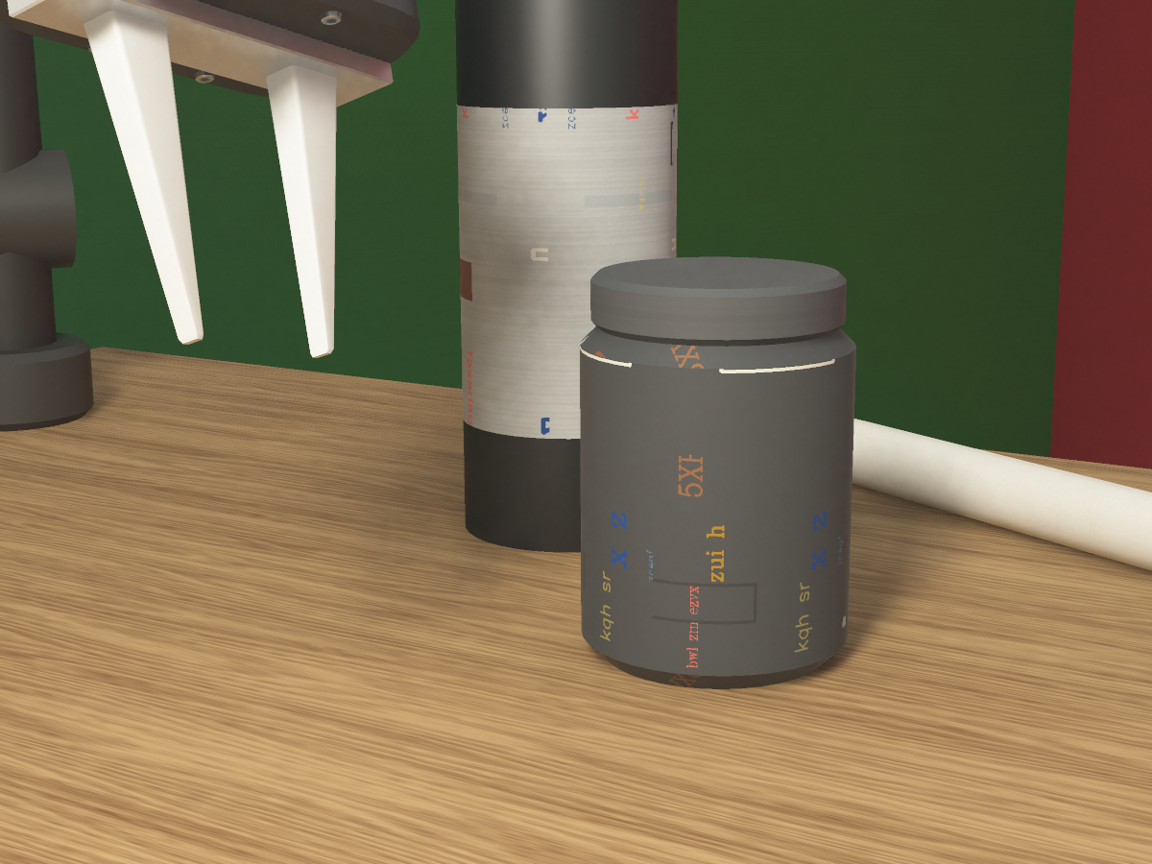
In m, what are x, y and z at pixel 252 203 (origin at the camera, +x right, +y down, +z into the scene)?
(-0.519, -0.368, 2.856)

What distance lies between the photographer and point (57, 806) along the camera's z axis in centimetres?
41.2

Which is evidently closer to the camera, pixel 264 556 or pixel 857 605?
pixel 857 605

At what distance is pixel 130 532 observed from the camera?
2.091 feet

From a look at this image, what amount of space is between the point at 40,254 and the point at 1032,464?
17.68 inches

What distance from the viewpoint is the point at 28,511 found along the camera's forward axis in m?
0.666

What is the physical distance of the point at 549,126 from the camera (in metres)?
0.578

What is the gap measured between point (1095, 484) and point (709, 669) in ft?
0.621

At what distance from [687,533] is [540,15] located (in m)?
0.195

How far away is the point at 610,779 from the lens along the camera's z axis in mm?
425

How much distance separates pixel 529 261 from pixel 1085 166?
3319mm

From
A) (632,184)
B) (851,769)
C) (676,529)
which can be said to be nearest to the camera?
(851,769)

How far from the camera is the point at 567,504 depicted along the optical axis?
1.987ft

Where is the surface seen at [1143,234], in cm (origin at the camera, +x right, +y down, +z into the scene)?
(114.3, -39.7, 357.7)

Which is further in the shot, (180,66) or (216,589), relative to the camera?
(216,589)

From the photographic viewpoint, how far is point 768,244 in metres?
3.386

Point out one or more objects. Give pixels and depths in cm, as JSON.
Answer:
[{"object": "jar", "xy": [716, 469], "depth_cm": 46.3}]

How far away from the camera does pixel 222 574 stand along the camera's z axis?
0.587 metres
